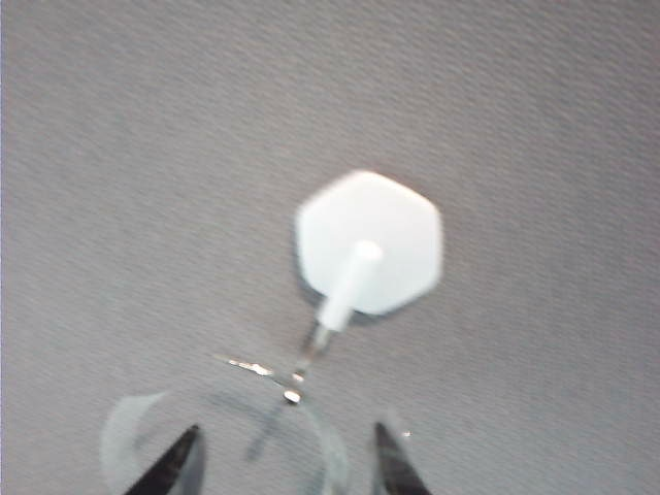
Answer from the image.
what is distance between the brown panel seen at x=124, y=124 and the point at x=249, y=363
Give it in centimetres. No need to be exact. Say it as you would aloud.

six centimetres

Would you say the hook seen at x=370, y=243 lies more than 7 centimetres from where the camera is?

yes

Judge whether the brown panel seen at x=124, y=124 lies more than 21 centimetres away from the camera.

no

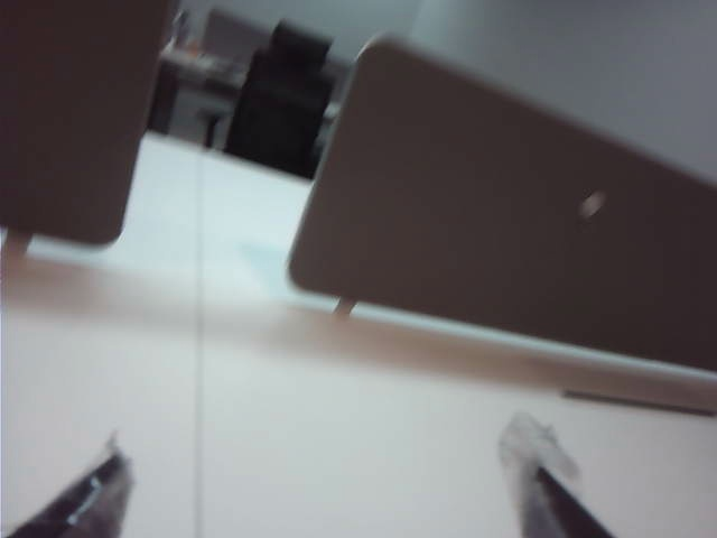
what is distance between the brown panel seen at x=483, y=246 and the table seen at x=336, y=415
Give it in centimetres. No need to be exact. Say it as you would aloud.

thirty-five centimetres

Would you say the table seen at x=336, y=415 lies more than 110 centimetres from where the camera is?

no

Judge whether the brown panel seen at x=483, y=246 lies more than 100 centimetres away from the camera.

no

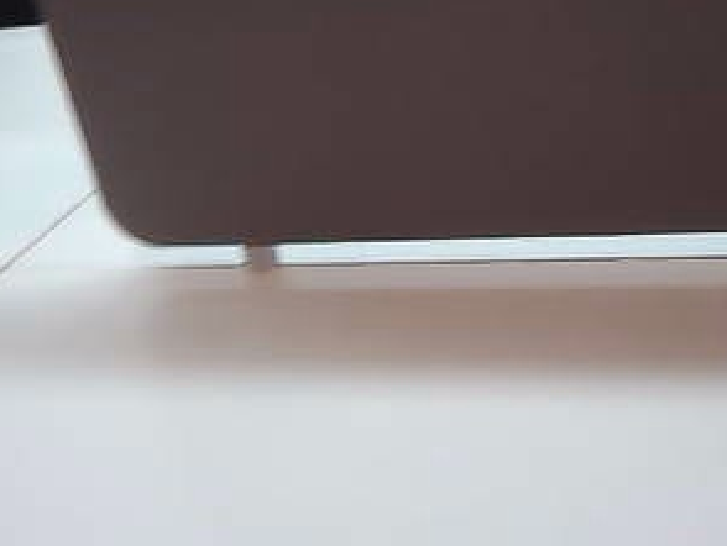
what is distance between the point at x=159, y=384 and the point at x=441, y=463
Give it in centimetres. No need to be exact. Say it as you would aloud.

nineteen centimetres

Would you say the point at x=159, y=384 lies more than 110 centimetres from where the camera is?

no

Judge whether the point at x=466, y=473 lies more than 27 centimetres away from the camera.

yes

